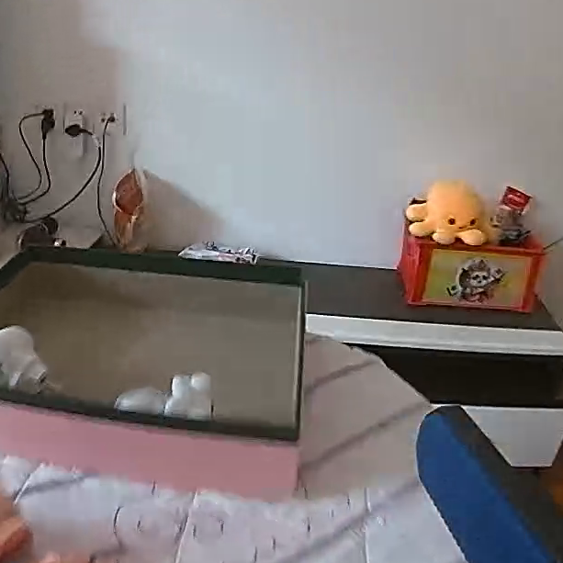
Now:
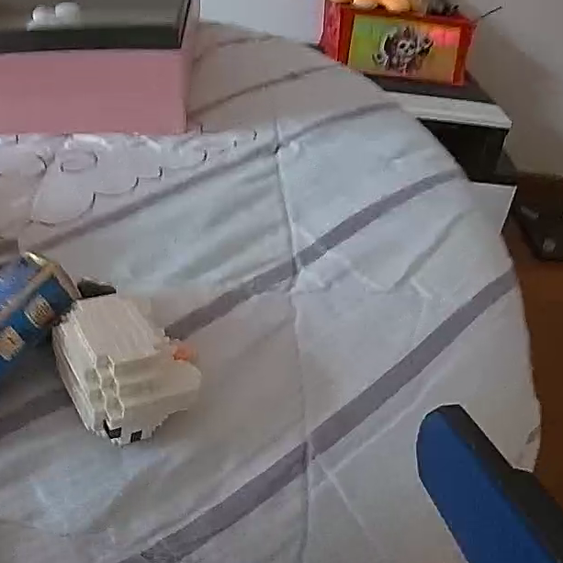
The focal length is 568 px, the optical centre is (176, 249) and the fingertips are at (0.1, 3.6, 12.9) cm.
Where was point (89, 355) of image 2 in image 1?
out of view
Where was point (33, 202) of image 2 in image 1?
out of view
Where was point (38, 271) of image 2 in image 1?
out of view
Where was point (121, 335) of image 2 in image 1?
out of view
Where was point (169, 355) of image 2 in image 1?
out of view
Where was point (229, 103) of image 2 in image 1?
[329, 460]
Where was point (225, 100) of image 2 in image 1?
[326, 456]
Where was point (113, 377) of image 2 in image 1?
out of view
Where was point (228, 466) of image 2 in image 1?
out of view
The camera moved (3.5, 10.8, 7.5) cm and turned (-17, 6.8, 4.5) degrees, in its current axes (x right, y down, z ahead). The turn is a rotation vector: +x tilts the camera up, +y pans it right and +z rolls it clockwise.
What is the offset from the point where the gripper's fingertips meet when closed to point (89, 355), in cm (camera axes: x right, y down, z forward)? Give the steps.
Match in image 1: out of view, so can't triangulate
Depth by eye ~ 14.0 cm
Right of the camera = (x - centre x) * depth / focal length = (89 - 176) * 14.0 / 568 = -2.1 cm
Down from the camera = (y - centre y) * depth / focal length = (355 - 249) * 14.0 / 568 = 2.6 cm
From the fingertips = (right, down, depth) - fingertips = (-2.1, 2.6, 14.0) - (0.1, 3.6, 12.9) = (-2.2, -1.0, 1.1) cm
Between the fingers? maybe
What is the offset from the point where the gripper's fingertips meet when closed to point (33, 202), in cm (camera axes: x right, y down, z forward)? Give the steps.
Match in image 1: out of view, so can't triangulate
Depth by eye ~ 24.1 cm
Right of the camera ~ -6.2 cm
Down from the camera ~ -2.1 cm
From the fingertips = (right, down, depth) - fingertips = (-6.2, -2.1, 24.1) - (0.1, 3.6, 12.9) = (-6.3, -5.7, 11.2) cm
Between the fingers? no
